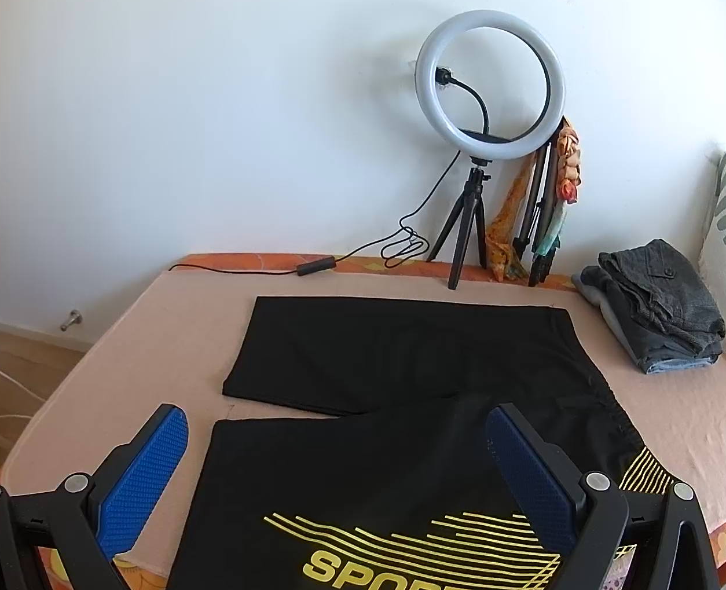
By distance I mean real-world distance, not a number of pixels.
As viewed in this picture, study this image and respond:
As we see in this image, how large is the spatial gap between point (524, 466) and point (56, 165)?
101.6cm

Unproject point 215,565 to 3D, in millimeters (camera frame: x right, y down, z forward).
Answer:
(-105, 201, 191)

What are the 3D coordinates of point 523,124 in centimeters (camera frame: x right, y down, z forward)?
(29.7, -31.1, 55.2)

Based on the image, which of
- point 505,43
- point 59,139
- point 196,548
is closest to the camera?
point 196,548

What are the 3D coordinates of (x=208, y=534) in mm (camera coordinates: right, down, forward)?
(-119, 189, 215)

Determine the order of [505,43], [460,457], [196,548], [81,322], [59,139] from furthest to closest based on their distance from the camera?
[81,322], [59,139], [505,43], [460,457], [196,548]

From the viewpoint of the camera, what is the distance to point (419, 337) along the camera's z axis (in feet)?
1.497

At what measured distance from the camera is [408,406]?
34.7 centimetres

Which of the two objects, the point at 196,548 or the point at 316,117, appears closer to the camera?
the point at 196,548

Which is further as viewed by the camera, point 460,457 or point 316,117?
point 316,117

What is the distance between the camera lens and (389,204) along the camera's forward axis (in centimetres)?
64.9

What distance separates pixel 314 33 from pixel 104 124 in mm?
487

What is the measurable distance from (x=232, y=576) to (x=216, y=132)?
0.674 m

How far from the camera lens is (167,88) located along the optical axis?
53.4 centimetres

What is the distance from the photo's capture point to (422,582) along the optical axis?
0.641ft

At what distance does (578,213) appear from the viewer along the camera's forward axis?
2.066 feet

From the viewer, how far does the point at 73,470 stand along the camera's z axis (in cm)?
23.7

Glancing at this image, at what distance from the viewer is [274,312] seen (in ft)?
1.618

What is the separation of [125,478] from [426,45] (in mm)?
570

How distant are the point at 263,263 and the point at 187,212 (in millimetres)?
207

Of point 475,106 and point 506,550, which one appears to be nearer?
point 506,550

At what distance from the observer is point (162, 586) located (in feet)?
0.549

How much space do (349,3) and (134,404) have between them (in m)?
0.687
